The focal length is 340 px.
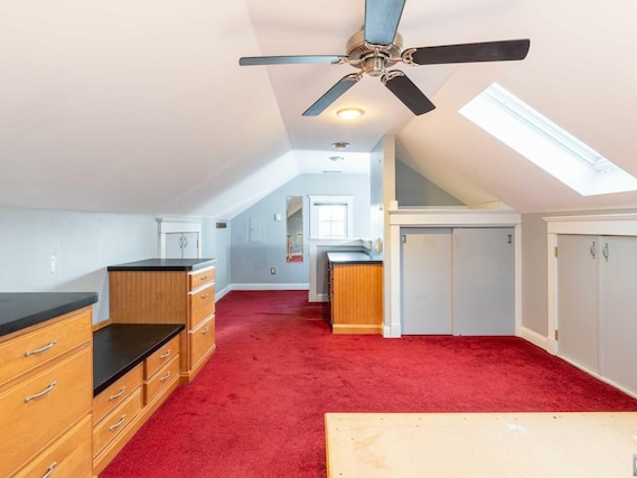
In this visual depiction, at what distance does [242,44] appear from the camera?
1863mm

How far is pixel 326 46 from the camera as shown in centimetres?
200

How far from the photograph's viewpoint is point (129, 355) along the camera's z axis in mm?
2095

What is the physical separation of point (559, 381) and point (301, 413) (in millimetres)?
2098

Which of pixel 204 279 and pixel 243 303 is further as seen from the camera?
pixel 243 303

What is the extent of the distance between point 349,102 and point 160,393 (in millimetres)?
2629

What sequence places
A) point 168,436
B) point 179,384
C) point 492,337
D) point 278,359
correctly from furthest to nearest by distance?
point 492,337, point 278,359, point 179,384, point 168,436

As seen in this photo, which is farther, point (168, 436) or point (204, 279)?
point (204, 279)

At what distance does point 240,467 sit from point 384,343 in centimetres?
222

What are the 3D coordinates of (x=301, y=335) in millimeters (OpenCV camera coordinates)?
(-195, 1135, 4001)

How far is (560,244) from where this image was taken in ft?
10.4

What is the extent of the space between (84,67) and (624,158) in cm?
288

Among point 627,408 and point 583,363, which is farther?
point 583,363

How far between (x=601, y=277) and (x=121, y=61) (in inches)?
139

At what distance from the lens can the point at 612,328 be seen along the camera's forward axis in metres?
2.59

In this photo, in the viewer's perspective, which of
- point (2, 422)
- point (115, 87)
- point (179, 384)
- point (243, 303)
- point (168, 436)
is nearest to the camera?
point (2, 422)

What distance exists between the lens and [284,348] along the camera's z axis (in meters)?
3.54

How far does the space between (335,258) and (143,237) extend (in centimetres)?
224

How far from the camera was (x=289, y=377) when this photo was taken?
2834 millimetres

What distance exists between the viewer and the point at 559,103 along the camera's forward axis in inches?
78.4

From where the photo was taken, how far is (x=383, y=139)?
3876mm

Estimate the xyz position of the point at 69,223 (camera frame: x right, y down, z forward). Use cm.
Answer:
(-176, -11, 244)

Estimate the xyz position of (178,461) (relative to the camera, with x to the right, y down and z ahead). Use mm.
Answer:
(-736, 1175, 1805)
